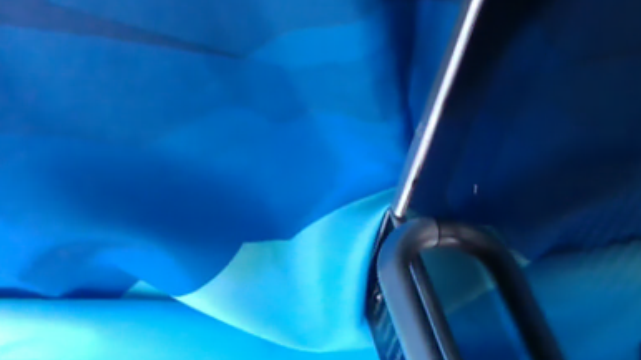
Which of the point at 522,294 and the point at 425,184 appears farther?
the point at 425,184

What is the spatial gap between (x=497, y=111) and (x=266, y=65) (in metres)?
0.10

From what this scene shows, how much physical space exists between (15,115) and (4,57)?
2.7 centimetres

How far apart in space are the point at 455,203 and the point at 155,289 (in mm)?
180

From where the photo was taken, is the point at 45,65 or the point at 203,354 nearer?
the point at 45,65

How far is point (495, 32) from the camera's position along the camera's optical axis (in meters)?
0.28

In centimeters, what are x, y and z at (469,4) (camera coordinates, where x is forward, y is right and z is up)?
(28.6, 5.7, 6.8)

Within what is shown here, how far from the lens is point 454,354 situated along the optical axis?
286 millimetres

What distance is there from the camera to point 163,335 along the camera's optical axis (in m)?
0.43

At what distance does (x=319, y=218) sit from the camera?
1.319 ft

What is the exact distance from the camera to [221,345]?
0.45 meters

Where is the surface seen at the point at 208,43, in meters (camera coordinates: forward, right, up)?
(0.315, -0.045, 0.055)

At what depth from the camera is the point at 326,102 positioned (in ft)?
1.14

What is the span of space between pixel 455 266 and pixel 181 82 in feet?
0.46

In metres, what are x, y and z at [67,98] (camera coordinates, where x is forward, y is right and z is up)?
(0.317, -0.102, 0.033)

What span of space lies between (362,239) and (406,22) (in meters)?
0.12

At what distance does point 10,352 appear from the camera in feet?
1.31

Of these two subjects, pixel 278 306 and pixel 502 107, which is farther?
pixel 278 306

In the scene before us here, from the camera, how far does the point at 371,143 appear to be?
0.36 metres

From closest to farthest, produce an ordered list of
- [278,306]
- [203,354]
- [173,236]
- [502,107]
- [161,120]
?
1. [502,107]
2. [161,120]
3. [173,236]
4. [278,306]
5. [203,354]

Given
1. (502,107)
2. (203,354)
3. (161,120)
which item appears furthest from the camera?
(203,354)

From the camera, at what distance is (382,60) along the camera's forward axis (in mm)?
325

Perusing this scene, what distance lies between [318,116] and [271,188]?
5.0 centimetres
